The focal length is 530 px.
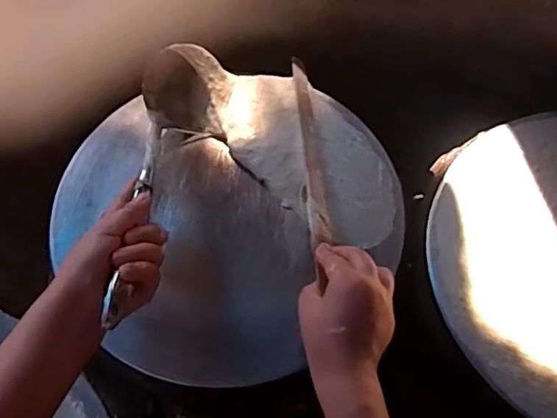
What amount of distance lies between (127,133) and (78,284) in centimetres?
25.9

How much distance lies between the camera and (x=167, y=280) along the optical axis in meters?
0.541

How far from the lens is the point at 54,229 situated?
0.576 meters

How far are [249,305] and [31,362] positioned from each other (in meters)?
0.213

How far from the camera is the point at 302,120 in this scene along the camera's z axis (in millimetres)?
616

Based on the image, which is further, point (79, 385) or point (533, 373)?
point (79, 385)

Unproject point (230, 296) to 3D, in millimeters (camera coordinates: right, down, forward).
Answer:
(-48, 88, 538)

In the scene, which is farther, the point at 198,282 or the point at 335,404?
the point at 198,282

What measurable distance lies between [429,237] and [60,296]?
1.235ft

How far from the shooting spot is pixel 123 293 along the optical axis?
42.9cm

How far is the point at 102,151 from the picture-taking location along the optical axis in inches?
24.30

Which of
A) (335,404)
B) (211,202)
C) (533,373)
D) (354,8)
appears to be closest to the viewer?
(335,404)

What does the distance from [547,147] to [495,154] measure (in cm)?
6.1

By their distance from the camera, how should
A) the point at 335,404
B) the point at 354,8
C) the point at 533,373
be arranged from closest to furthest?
the point at 335,404
the point at 533,373
the point at 354,8

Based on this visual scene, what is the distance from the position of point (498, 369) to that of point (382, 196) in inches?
8.23

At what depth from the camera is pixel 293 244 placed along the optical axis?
1.835ft

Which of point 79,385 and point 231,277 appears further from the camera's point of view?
point 79,385

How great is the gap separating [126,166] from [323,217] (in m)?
0.237

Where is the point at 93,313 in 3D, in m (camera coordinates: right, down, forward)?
(-0.147, 0.083, 0.421)

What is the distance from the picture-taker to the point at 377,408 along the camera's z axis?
1.330 feet

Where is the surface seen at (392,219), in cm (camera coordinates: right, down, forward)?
(12.3, 1.2, 57.5)

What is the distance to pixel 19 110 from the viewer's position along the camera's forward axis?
943mm

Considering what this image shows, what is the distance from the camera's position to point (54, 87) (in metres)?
0.999
